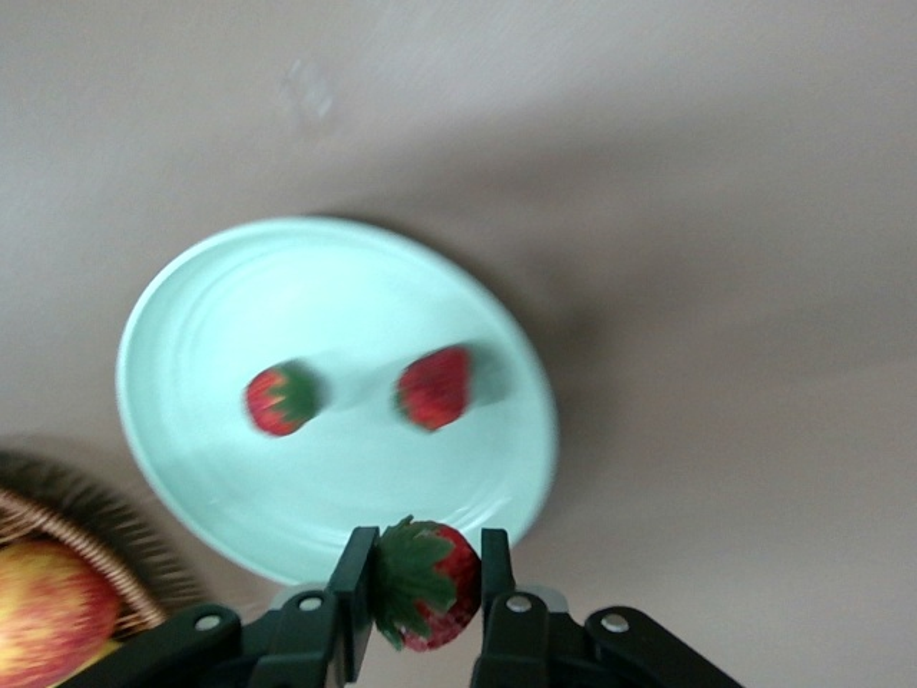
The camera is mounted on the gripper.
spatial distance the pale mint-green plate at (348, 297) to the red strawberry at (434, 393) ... 5.7 cm
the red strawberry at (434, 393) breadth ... 3.4 cm
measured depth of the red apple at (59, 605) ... 27.9 cm
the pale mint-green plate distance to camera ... 24.4 cm
